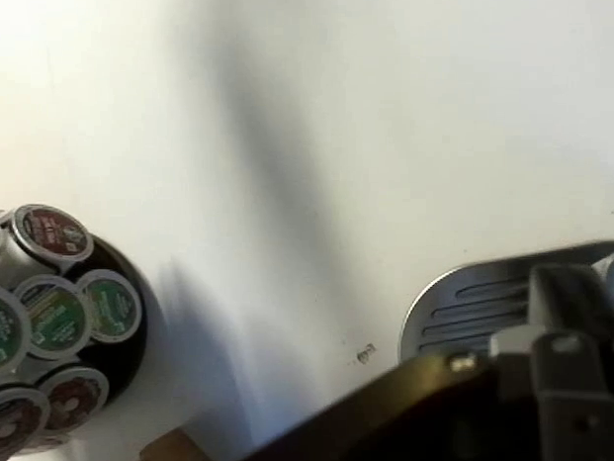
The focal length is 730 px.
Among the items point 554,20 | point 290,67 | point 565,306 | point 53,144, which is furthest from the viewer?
point 53,144

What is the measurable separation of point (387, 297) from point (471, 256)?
6.7 centimetres

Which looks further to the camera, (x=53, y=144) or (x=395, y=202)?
(x=53, y=144)

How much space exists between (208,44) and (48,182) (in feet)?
0.52

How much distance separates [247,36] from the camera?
0.54 m

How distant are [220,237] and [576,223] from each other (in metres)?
0.26

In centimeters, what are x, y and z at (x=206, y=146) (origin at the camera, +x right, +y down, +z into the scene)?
(-7.1, -6.1, 55.0)

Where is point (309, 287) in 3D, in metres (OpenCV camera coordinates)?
(0.003, 0.041, 0.530)

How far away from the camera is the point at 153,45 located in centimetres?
56.1

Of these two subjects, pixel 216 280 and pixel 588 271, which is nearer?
pixel 588 271

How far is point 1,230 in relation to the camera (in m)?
0.45

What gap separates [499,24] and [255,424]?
1.105 ft

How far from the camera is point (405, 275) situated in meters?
0.51

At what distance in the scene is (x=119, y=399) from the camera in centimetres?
57.0

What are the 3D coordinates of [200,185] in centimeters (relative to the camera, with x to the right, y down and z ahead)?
(-7.6, -3.3, 55.1)

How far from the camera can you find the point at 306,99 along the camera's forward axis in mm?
529

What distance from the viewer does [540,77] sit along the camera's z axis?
485 millimetres

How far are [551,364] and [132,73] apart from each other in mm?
498

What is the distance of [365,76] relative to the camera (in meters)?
0.52

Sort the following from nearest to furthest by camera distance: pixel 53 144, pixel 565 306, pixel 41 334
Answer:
pixel 565 306
pixel 41 334
pixel 53 144

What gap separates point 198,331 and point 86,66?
21.4 cm

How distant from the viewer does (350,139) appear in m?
0.52
